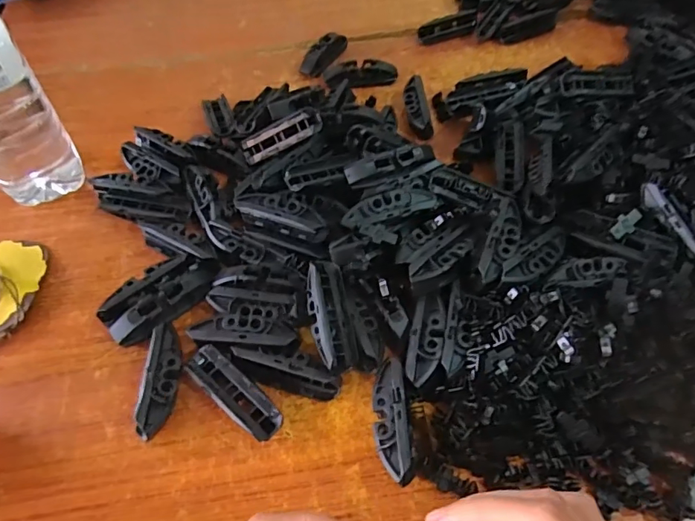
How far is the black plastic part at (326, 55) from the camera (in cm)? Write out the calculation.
Edge pixels: (302, 74), (343, 35)
Physical size ≈ 5.9 cm
Apparent size = √((343 − 302)² + (74 − 35)²) = 57 px
Focal length ≈ 500 px
Depth = focal length × physical size / apparent size = 500 × 5.9 / 57 = 51.8 cm
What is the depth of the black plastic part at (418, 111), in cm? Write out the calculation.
Edge pixels: (411, 76), (425, 140)
Physical size ≈ 6.0 cm
Apparent size = √((425 − 411)² + (140 − 76)²) = 66 px
Depth = focal length × physical size / apparent size = 500 × 6.0 / 66 = 45.5 cm
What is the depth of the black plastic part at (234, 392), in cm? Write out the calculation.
Edge pixels: (193, 355), (277, 431)
Physical size ≈ 7.0 cm
Apparent size = √((277 − 193)² + (431 − 355)²) = 113 px
Depth = focal length × physical size / apparent size = 500 × 7.0 / 113 = 31.0 cm
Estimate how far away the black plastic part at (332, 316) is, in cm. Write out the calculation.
Edge pixels: (315, 261), (342, 370)
Physical size ≈ 7.1 cm
Apparent size = √((342 − 315)² + (370 − 261)²) = 112 px
Depth = focal length × physical size / apparent size = 500 × 7.1 / 112 = 31.7 cm
